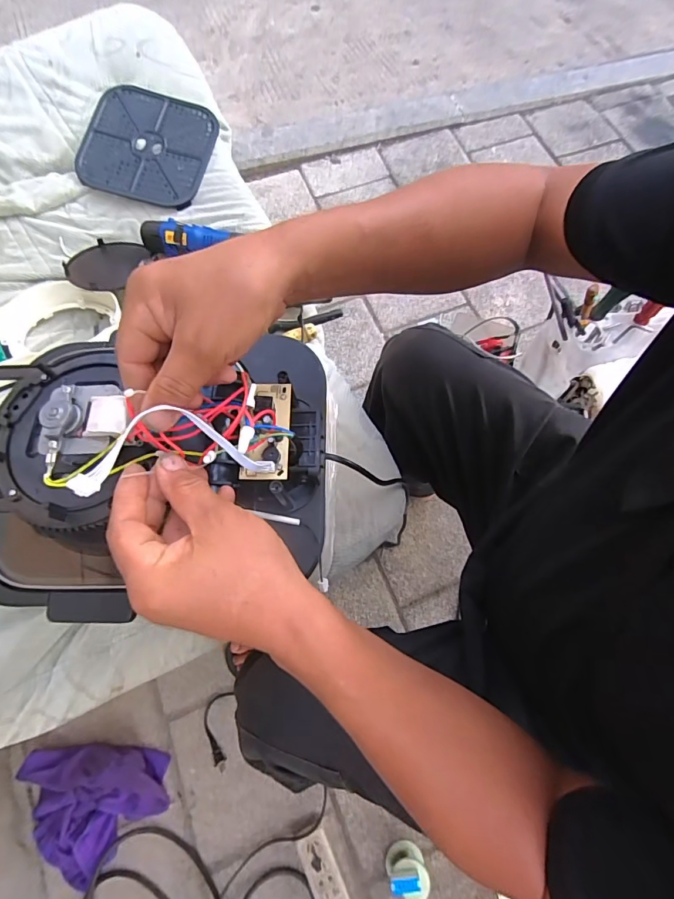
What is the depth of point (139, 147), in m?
0.78
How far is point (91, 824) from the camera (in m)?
0.74
